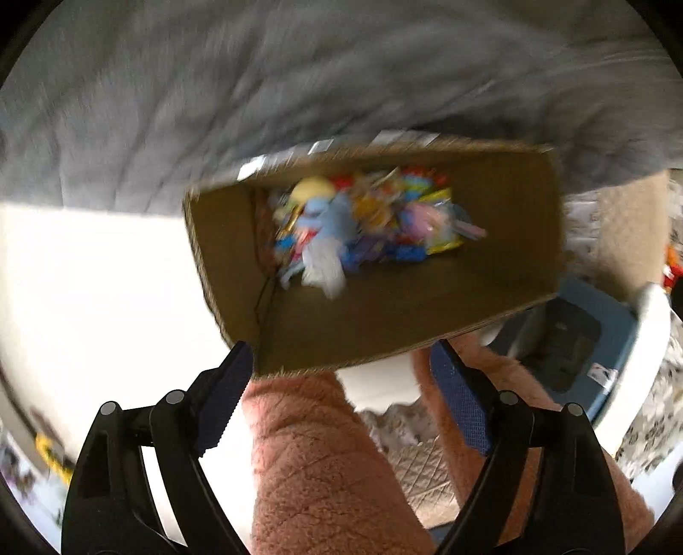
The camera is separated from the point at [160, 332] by 23.5 in.
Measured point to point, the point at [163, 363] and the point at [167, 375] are 1.5 in apart.
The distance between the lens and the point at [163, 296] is 22.4 in.
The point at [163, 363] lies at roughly 24.4 in from the camera.
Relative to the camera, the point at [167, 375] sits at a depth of 24.7 in.
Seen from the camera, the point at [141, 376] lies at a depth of 24.5 in.
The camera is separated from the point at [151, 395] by 25.1 in.
